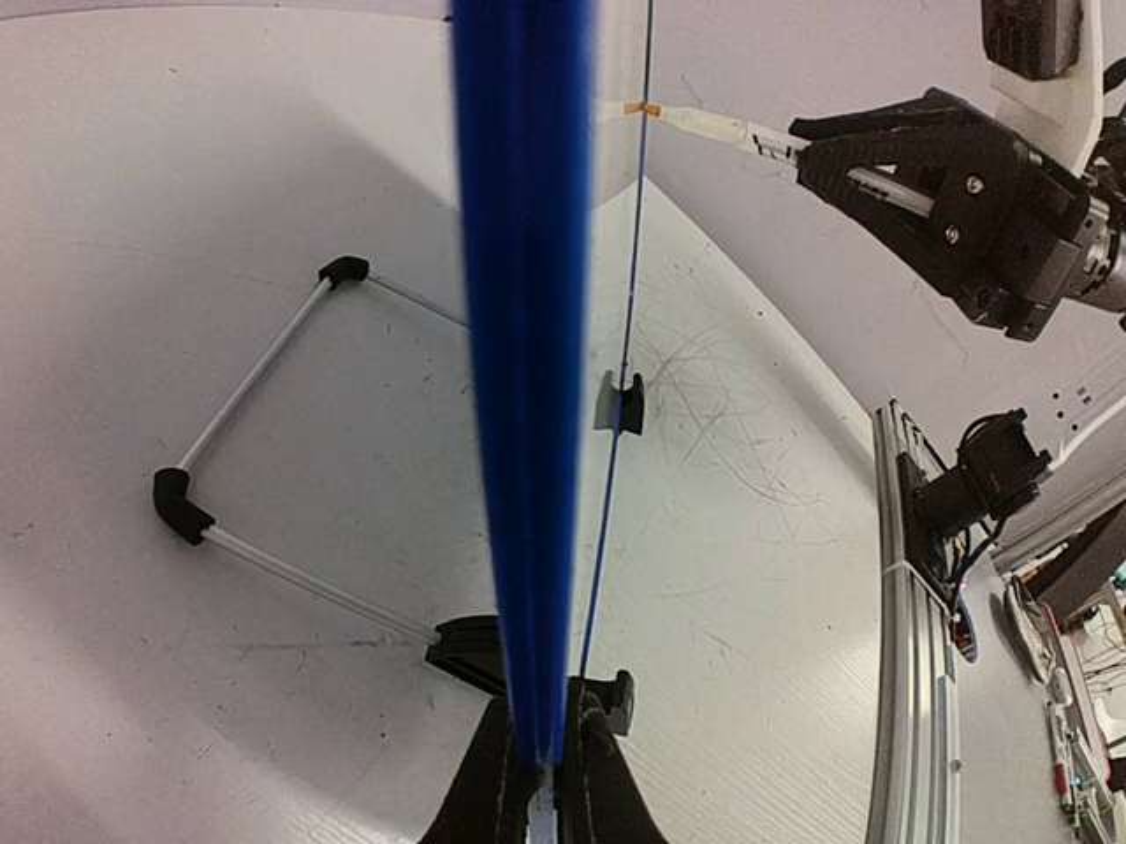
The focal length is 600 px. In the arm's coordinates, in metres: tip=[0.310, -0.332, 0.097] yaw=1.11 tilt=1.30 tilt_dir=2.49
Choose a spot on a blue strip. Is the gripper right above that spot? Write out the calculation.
Blue strip: at (525, 466)
Going straight down, the gripper lands at: (362, 778)
Error right in the picture ≈ -0.041 m (as if seen from straight overhead; perspective puts the point's pixel right of the landing spot)
Error up in the picture ≈ -0.003 m
Picture right, in the arm's axes = (cos(yaw), sin(yaw)) = (cos(1.11), sin(1.11)) = (0.445, 0.896)
Picture up, in the arm's axes = (-sin(yaw), cos(yaw)) = (-0.896, 0.445)
Move = error right · picture right + error up · picture up = -0.041 · (0.445, 0.896) + (-0.003) · (-0.896, 0.445) = (-0.016, -0.038) m
New position = tip + move = (0.310, -0.332) + (-0.016, -0.038) = (0.294, -0.370) m
Distance to move = √((-0.016)² + (-0.038)²) = 0.041 m
Lined up (within 0.02 m)? 0.041 ≥ 0.02, so no
